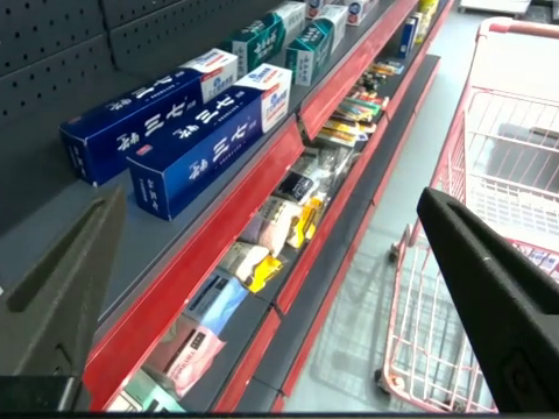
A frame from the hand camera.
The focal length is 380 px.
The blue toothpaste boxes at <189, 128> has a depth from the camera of 13 inches.
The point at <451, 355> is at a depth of 49 inches.
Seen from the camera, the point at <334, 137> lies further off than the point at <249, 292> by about 16 inches.
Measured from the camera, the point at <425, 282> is 57 inches away.
